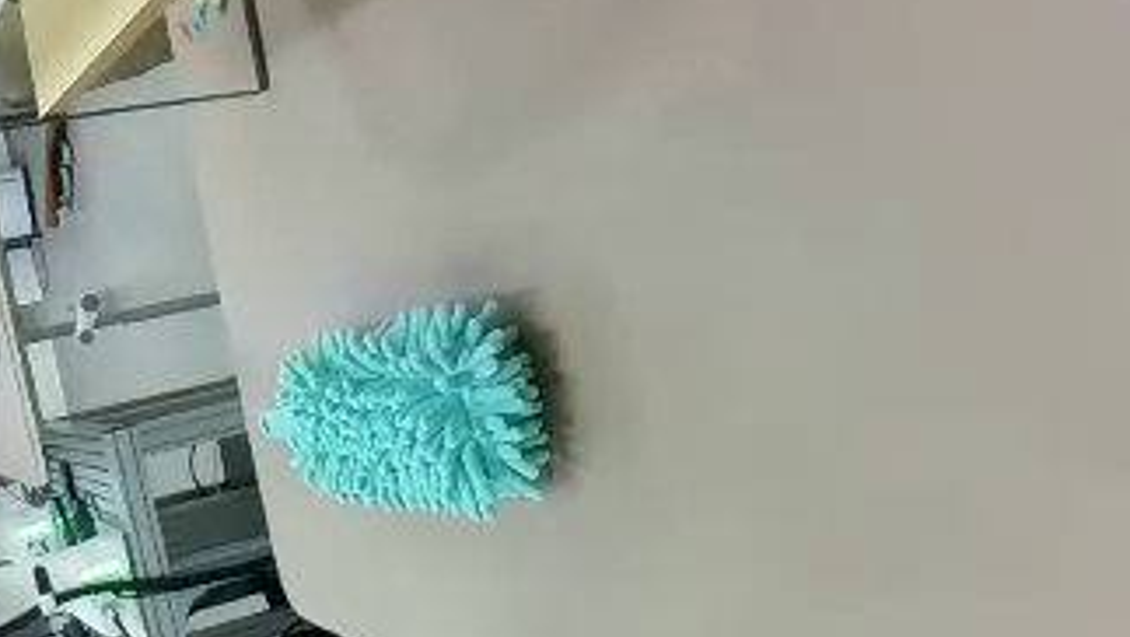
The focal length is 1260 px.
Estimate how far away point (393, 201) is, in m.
0.715
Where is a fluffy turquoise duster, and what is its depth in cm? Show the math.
Location: (411, 411)
Edges: (405, 313), (405, 509)
Span in the image = 509 - 313 = 196 px
Actual span ~ 11.1 cm
Distance = focal length * actual span / span in the image = 1260 * 11.1 / 196 = 71.4 cm
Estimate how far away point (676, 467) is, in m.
0.546
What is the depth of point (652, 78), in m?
0.489
